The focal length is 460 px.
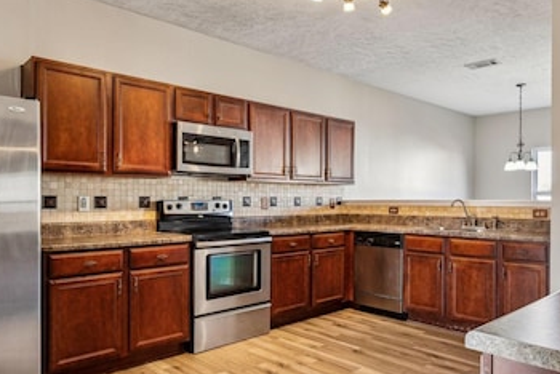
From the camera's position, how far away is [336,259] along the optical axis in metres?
4.53

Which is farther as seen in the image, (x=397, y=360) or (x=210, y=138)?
(x=210, y=138)

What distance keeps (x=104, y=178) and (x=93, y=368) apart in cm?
139

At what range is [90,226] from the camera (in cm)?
351

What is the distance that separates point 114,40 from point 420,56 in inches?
117

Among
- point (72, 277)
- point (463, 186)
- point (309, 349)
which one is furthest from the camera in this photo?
point (463, 186)

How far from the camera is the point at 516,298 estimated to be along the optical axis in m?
3.44

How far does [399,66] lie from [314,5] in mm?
1879

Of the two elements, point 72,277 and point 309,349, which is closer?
point 72,277

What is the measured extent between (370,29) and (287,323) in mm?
2744

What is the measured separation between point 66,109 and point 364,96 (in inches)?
150

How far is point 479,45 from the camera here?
4389mm

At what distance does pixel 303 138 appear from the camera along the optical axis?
15.5 feet

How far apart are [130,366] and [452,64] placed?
14.3 feet

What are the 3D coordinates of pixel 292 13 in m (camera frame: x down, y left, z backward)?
(-1.40, -0.11, -3.76)

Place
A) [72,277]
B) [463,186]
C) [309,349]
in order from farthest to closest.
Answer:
[463,186]
[309,349]
[72,277]

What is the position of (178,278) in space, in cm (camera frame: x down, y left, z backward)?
(68, 73, -336)

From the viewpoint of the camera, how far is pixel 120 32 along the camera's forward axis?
3767 mm

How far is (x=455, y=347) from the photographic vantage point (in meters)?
3.41

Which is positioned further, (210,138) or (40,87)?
(210,138)

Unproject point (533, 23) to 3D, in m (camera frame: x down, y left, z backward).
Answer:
(-1.39, -2.17, -3.80)

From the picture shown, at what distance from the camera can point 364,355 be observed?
326 cm

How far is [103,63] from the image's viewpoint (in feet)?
12.0
